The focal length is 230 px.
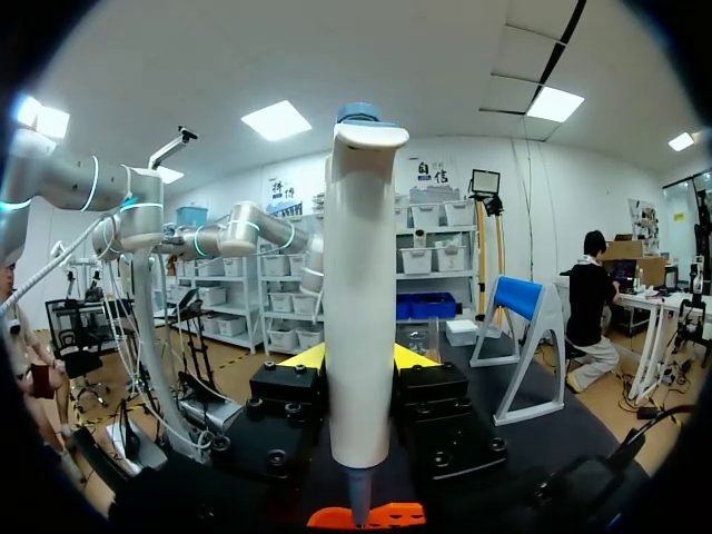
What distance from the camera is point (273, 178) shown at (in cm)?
314.1

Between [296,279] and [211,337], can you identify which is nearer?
[296,279]

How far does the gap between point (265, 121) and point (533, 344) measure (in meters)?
2.715

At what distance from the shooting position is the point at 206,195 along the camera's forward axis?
3532mm

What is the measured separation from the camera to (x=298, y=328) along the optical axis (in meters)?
2.554

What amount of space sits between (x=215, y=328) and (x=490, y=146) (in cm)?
452.8

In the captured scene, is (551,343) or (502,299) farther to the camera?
(551,343)

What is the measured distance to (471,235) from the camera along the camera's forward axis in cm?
234.2

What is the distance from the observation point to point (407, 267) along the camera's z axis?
6.823ft

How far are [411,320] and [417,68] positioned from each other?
2265 mm

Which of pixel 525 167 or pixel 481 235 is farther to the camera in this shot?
pixel 525 167

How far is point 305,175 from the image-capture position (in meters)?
3.007

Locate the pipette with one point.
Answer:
(358, 302)

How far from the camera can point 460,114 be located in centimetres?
205.8

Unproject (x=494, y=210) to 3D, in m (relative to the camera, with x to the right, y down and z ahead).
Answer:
(1.331, -0.486, 2.028)

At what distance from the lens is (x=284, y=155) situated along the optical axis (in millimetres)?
3014

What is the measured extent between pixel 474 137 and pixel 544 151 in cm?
108.4

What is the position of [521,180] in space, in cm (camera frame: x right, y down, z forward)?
(201.3, -98.8, 231.7)
